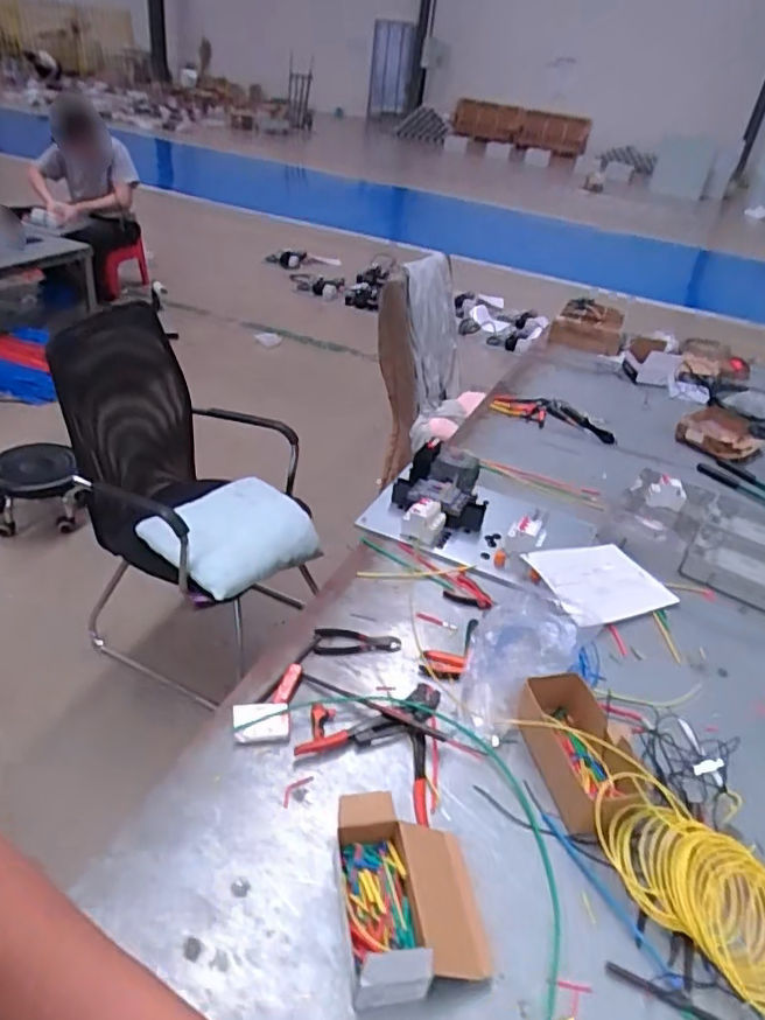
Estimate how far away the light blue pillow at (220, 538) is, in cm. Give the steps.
Edges: (171, 565), (298, 503)
Real span parallel to the image plane ≈ 36.7 cm
Span in pixels = √((298 − 171)² + (565 − 503)²) = 141 px
Focal length ≈ 670 px
Distance from the camera = focal length × real span / span in pixels = 670 × 36.7 / 141 = 174.4 cm
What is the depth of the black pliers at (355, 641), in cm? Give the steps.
Edges: (311, 641), (401, 642)
Real span parallel to the image plane ≈ 16.5 cm
Span in pixels = √((401 − 311)² + (642 − 641)²) = 90 px
Distance from the camera = focal length × real span / span in pixels = 670 × 16.5 / 90 = 122.8 cm
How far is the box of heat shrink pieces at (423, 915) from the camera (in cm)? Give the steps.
Edges: (382, 791), (407, 1003)
Real span parallel to the image plane ≈ 27.4 cm
Span in pixels = √((407 − 382)² + (1003 − 791)²) = 213 px
Distance from the camera = focal length × real span / span in pixels = 670 × 27.4 / 213 = 86.2 cm
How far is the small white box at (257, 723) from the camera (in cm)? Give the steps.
Edges: (232, 723), (290, 723)
Real span parallel to the image plane ≈ 9.2 cm
Span in pixels = 290 − 232 = 58 px
Distance from the camera = focal length × real span / span in pixels = 670 × 9.2 / 58 = 106.3 cm
